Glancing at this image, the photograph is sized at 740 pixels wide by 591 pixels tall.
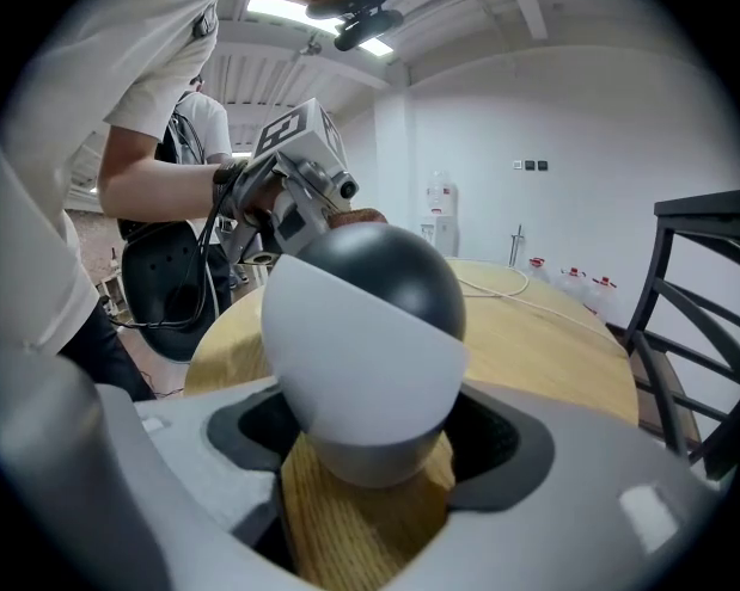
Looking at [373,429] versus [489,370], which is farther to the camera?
[489,370]

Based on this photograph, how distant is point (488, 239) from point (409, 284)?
2021mm

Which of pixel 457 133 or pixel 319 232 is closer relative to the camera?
pixel 319 232

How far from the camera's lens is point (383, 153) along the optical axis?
1975mm

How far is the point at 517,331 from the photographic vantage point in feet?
0.571

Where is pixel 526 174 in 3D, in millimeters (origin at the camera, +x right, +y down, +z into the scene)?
(1405, -1061, 1110)

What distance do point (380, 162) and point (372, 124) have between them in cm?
72.7

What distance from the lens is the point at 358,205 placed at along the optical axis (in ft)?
9.311

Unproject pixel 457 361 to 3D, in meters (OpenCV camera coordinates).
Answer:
(0.033, 0.025, 0.064)

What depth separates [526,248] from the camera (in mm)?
1356

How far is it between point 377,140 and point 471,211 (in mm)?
1589

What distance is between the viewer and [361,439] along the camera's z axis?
66mm

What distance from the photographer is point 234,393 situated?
2.72 inches

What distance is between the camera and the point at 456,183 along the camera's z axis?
1.614 metres

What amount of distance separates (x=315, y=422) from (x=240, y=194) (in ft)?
0.528

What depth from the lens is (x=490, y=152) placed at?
1.243 m

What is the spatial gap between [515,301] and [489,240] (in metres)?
1.772

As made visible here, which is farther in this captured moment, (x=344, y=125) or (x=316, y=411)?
(x=344, y=125)

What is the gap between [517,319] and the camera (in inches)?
7.64

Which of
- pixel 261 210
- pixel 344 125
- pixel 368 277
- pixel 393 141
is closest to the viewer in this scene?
pixel 368 277

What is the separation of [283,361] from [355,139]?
11.166 feet

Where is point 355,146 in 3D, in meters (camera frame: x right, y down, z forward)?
(-0.241, -2.395, 2.390)

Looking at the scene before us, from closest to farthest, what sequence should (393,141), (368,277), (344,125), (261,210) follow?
(368,277)
(261,210)
(393,141)
(344,125)
